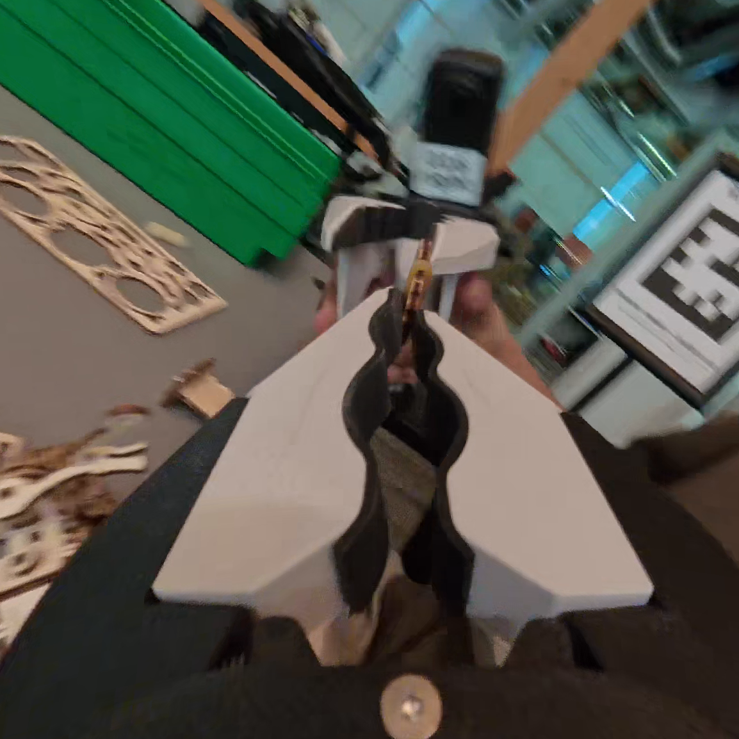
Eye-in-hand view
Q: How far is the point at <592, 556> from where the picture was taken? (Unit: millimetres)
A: 67
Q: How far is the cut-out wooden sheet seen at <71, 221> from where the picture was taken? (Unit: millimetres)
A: 333
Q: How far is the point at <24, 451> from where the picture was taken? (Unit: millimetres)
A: 206
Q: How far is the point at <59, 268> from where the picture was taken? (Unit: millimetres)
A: 297
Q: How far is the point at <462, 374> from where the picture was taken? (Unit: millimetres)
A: 103
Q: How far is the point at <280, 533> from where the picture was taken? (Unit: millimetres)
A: 74
